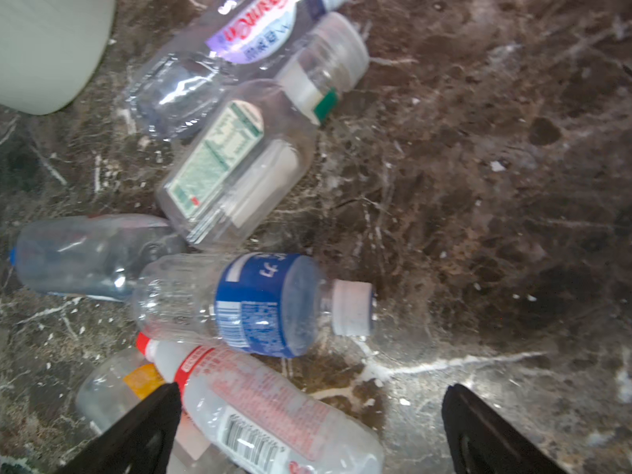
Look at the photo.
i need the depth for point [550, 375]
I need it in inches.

6.2 in from the camera.

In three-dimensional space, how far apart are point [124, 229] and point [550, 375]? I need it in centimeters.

Around 29.2 cm.

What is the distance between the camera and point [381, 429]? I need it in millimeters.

184 mm or so.

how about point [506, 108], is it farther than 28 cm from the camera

no

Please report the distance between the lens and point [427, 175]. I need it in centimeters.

Maybe 18.6 cm.

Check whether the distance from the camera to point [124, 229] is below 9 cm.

no

